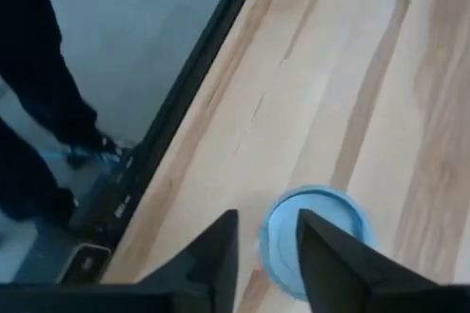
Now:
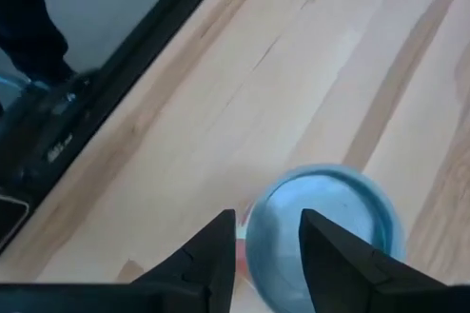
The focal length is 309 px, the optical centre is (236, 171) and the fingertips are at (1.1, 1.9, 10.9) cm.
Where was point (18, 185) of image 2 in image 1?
[102, 237]
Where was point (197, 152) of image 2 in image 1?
[220, 188]
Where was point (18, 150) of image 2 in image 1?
[100, 213]
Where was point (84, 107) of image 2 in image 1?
[134, 174]
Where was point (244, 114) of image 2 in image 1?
[250, 153]
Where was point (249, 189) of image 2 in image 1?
[262, 209]
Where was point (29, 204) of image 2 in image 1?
[110, 249]
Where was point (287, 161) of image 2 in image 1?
[289, 182]
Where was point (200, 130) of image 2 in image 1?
[219, 171]
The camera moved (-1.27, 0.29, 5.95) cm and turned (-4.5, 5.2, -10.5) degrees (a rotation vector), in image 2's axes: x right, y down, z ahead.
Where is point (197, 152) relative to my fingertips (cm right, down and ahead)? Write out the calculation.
In image 1: (220, 188)
Lens distortion: small
With the camera's turn undone = (220, 188) rotated by (4.5, -5.2, 10.5) degrees = (191, 158)
Shift in x = 191 - 197 = -6 px, too small to triangulate
Depth by eye ≈ 18.2 cm
Right of the camera = (x - centre x) * depth / focal length = (197 - 236) * 18.2 / 309 = -2.3 cm
Down from the camera = (y - centre y) * depth / focal length = (152 - 171) * 18.2 / 309 = -1.1 cm
Offset = (right, down, depth) - fingertips = (-2.3, -1.1, 18.2) - (1.1, 1.9, 10.9) = (-3.4, -3.0, 7.3) cm
Between the fingers? no
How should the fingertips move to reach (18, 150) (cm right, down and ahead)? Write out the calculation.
In image 1: (100, 213)
Lens distortion: small
With the camera's turn undone = (100, 213) rotated by (4.5, -5.2, 10.5) degrees = (62, 161)
Shift in x = 62 - 18 = 44 px
Pixels from centre = 62 - 236 = -174 px
Depth = (focal length * move right - pixels from centre * move ahead) / shift = (309 * (-1.27) - (-174) * 5.95) / 44 = (-392.43 - (-1035.3)) / 44 = 642.87 / 44 = 14.6 cm
Right of the camera = (x - centre x) * depth / focal length = (18 - 236) * 14.6 / 309 = -10.3 cm
Down from the camera = (y - centre y) * depth / focal length = (150 - 171) * 14.6 / 309 = -1.0 cm
Offset = (right, down, depth) - fingertips = (-10.3, -1.0, 14.6) - (1.1, 1.9, 10.9) = (-11.4, -2.9, 3.7) cm
Between the fingers? no
